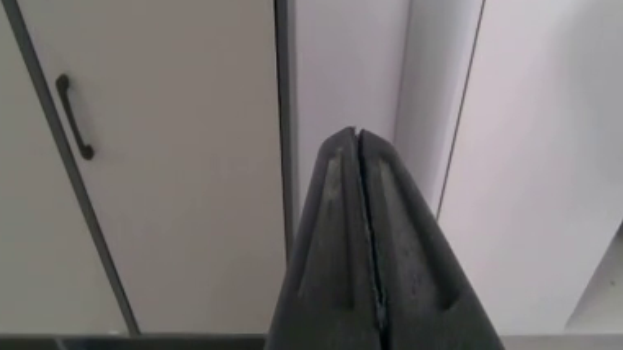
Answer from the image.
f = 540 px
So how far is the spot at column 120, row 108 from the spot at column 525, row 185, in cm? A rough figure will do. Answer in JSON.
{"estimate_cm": 46}

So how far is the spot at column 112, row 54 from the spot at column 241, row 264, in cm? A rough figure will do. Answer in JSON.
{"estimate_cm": 33}

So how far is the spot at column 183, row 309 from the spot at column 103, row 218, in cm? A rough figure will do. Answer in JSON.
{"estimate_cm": 21}

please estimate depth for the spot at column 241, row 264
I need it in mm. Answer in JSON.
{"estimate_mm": 726}

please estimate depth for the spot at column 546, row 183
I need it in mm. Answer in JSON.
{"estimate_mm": 637}

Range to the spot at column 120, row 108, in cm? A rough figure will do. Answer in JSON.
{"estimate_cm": 56}

